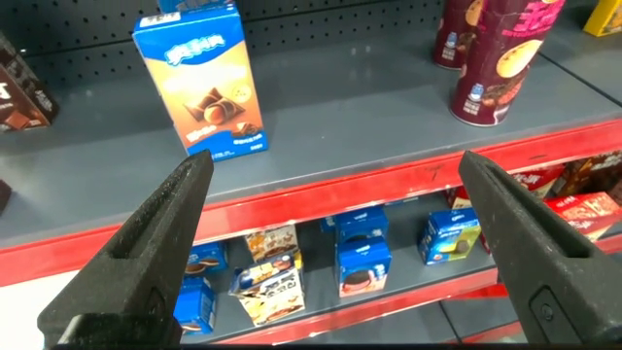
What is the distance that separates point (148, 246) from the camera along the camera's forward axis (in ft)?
0.261

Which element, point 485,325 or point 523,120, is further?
point 485,325

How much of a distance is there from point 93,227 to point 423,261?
2.061 ft

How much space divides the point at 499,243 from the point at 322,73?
42.3cm

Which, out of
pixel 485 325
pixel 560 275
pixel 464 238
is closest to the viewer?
pixel 560 275

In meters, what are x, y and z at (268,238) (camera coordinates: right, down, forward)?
(-0.093, 0.123, 0.677)

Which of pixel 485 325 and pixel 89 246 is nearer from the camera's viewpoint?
pixel 89 246

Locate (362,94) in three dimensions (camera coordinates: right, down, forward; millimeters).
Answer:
(68, -118, 436)

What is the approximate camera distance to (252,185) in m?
0.331

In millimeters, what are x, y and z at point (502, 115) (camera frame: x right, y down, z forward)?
(225, -78, 374)

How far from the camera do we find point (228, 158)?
360 millimetres

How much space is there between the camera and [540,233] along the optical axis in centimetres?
8.4

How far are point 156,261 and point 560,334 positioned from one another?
9.8cm

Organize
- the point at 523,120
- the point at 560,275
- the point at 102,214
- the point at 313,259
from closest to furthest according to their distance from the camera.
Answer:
the point at 560,275 < the point at 102,214 < the point at 523,120 < the point at 313,259

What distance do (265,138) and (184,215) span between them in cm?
26.4

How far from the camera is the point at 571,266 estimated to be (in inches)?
2.94

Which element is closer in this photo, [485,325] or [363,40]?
[363,40]

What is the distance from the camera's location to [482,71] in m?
0.340

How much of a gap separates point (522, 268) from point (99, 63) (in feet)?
1.910

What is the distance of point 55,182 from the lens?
35.2 centimetres

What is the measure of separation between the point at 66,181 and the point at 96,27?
239 millimetres

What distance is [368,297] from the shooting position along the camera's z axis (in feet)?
2.187

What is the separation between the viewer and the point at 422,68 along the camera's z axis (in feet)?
1.559
